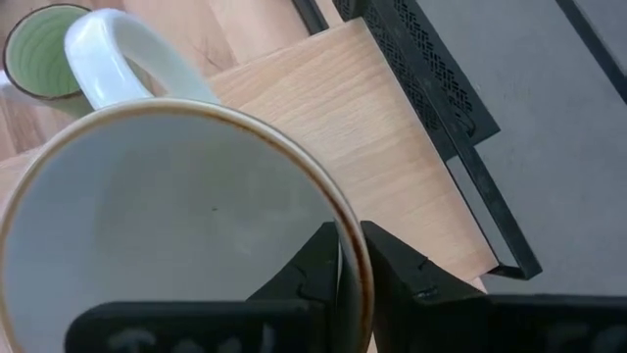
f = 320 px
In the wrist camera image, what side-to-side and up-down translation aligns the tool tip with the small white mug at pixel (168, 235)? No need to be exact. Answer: Left: 6 cm, down: 1 cm
